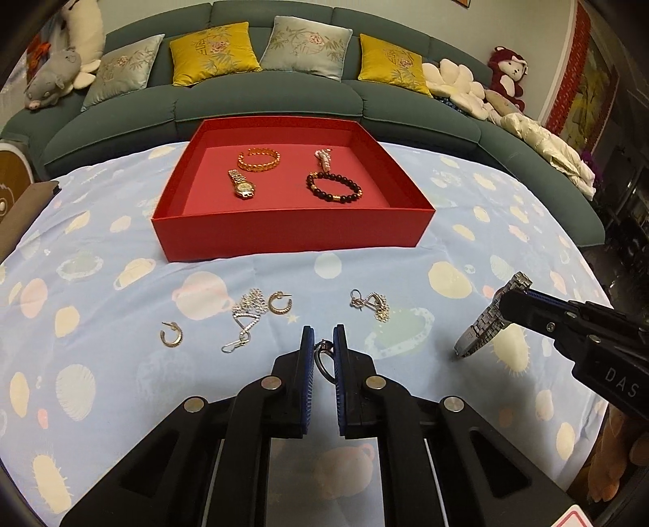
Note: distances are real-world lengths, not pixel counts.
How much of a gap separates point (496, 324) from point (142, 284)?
262 millimetres

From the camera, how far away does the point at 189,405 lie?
6.3 cm

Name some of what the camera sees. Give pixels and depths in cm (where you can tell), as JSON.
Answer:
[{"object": "gold watch", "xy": [242, 185], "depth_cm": 25.2}, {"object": "red tray", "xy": [292, 231], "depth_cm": 19.1}, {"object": "gold bracelet", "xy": [260, 159]}, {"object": "dark bead bracelet", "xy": [334, 187]}, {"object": "small silver ring", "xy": [323, 359]}, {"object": "green sofa", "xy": [284, 101], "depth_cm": 71.5}]

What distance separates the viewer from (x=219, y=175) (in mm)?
274

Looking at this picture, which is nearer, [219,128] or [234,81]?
[219,128]

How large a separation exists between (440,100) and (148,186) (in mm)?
1439

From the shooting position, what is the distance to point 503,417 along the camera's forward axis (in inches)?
5.53

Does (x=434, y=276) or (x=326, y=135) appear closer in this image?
(x=434, y=276)

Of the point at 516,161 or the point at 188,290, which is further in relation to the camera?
the point at 516,161

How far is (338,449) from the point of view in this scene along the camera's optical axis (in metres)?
0.123

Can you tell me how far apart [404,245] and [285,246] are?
0.376 feet

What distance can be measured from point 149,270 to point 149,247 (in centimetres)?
3.0

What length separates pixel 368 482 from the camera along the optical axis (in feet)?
0.362

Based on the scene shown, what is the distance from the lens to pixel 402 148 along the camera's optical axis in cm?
41.9

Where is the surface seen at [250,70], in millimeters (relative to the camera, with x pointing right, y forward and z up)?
(-345, 834, 920)

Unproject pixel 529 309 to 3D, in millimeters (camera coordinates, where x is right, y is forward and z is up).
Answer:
(112, 104, -21)

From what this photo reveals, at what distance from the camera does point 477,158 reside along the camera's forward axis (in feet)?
3.320

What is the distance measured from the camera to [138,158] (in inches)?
11.20
